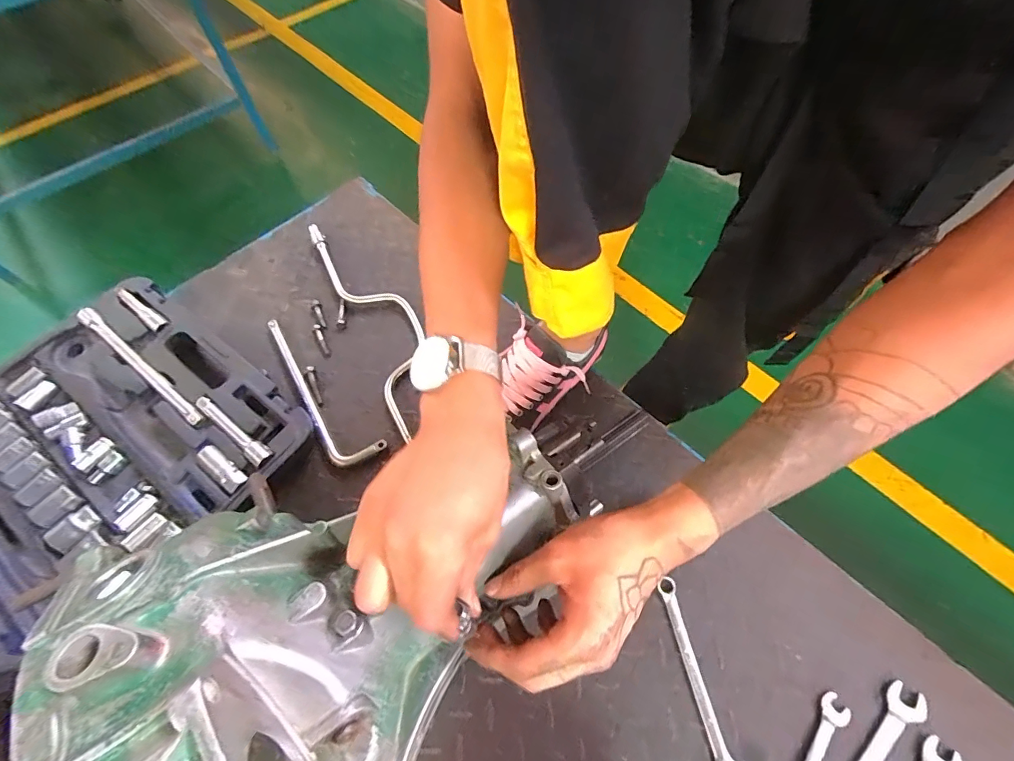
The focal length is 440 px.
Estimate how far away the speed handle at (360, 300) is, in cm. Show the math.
Edge pixels: (310, 223), (410, 438)
Actual size ~ 32.8 cm
Apparent size = sqrt((410 - 310)**2 + (438 - 223)**2) = 237 px
Depth = focal length * actual size / apparent size = 440 * 32.8 / 237 = 60.9 cm
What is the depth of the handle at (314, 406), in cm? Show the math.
Edge pixels: (266, 325), (382, 452)
Actual size ~ 21.7 cm
Apparent size = sqrt((382 - 266)**2 + (452 - 325)**2) = 172 px
Depth = focal length * actual size / apparent size = 440 * 21.7 / 172 = 55.5 cm
